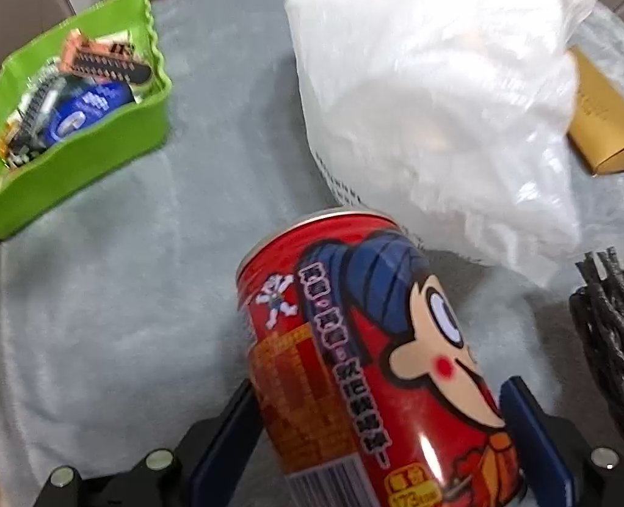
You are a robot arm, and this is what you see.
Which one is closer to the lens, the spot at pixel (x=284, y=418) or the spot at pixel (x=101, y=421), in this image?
the spot at pixel (x=284, y=418)
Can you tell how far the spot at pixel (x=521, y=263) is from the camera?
around 10.4 centimetres
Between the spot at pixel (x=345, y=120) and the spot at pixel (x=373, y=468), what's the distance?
around 10.2 centimetres
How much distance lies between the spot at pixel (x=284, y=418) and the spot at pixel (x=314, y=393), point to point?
around 1.2 centimetres
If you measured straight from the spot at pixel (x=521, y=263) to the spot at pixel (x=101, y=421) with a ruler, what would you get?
around 18.7 centimetres
